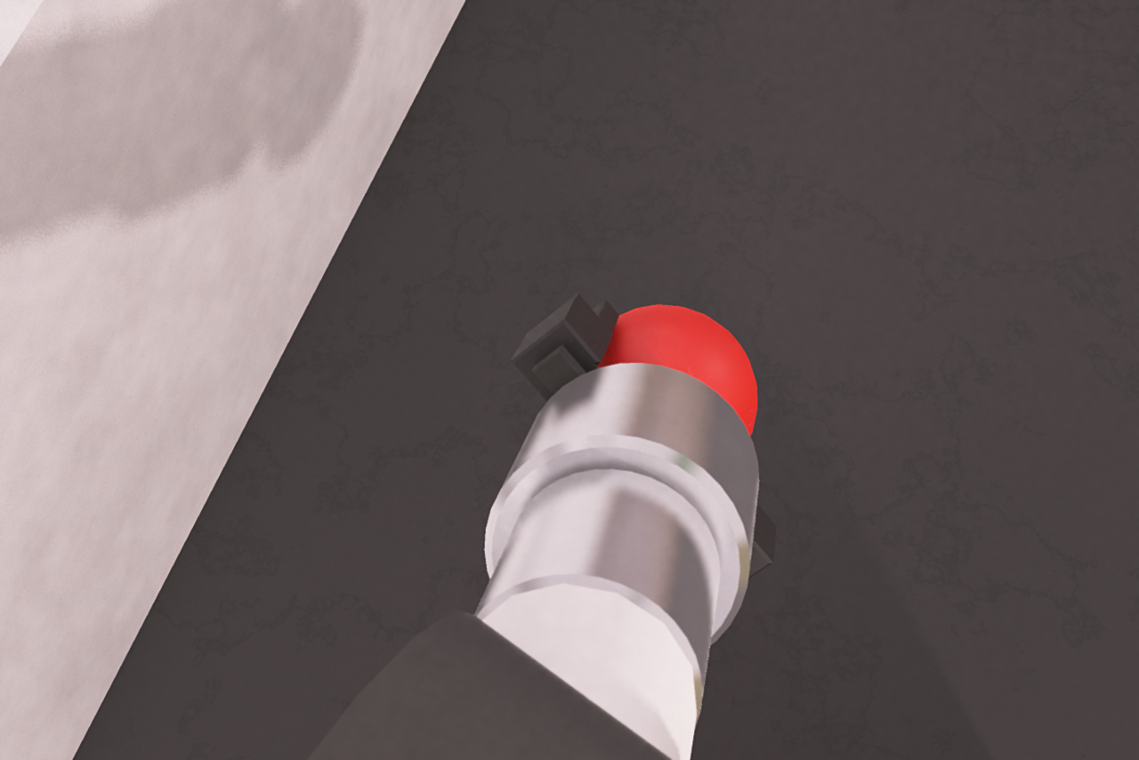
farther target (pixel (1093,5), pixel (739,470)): pixel (1093,5)
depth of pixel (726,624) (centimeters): 41.8
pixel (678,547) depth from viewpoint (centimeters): 37.7
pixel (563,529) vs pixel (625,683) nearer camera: pixel (625,683)
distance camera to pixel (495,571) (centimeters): 37.8
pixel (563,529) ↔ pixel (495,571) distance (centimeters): 2.2
